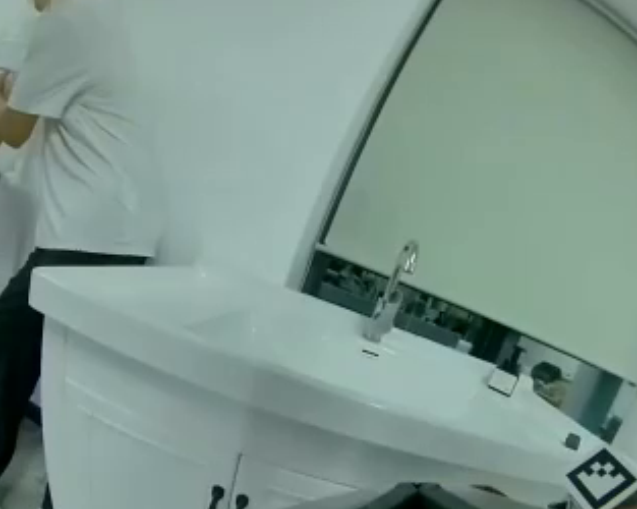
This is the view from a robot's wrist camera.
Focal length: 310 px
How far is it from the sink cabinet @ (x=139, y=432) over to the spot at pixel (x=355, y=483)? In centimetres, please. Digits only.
30.8
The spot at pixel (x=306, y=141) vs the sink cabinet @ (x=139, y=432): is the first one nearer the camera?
no
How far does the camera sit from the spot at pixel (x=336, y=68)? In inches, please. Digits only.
33.3
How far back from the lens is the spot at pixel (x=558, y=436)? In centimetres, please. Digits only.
38.0
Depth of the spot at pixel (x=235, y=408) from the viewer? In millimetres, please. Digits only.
354
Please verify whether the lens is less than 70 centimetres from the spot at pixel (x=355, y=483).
yes
